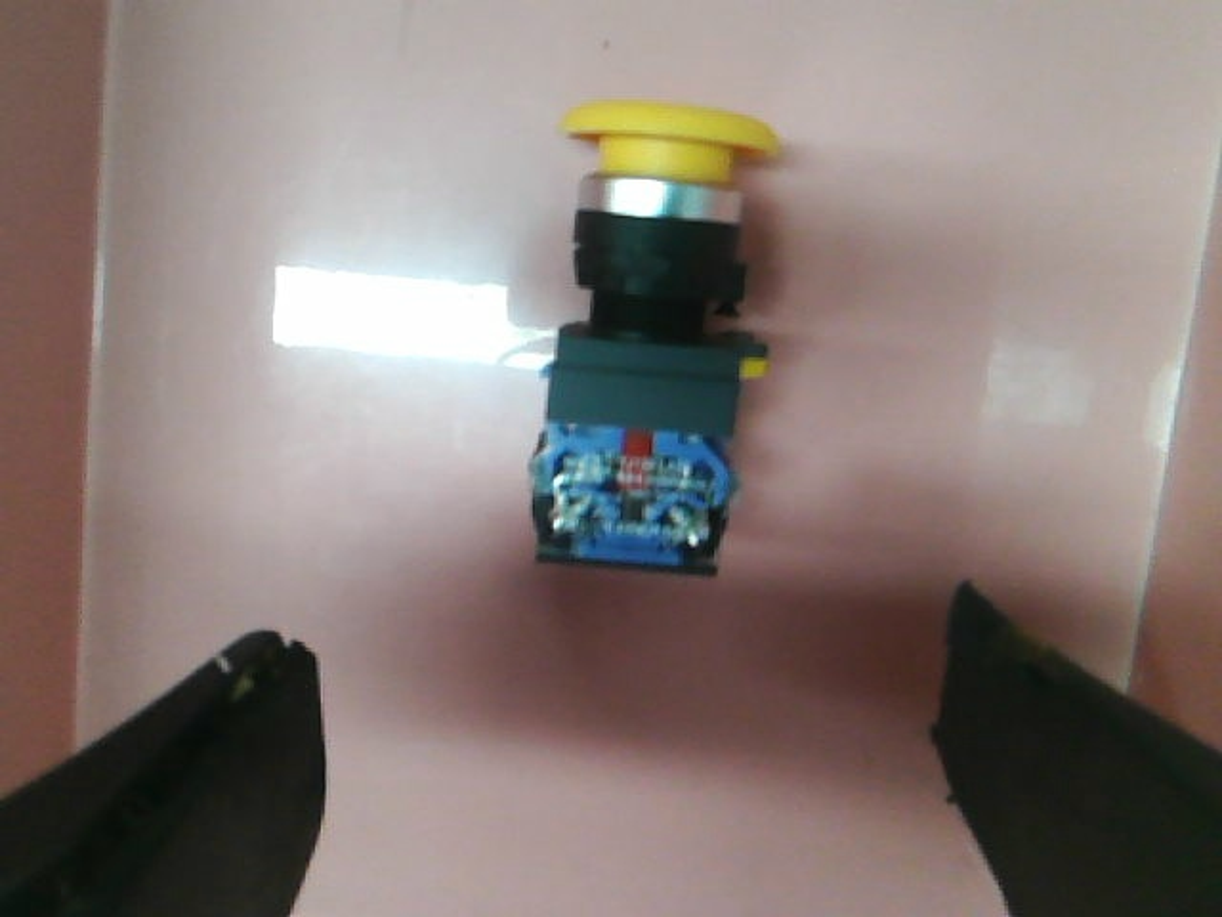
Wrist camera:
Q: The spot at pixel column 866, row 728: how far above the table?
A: ~0 mm.
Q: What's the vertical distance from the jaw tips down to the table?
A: ~76 mm.
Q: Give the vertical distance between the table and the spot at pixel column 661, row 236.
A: ~32 mm.
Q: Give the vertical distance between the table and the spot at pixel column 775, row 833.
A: ~0 mm.
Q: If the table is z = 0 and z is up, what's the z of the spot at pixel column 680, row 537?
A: ~30 mm.
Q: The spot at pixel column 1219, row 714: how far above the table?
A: ~23 mm.
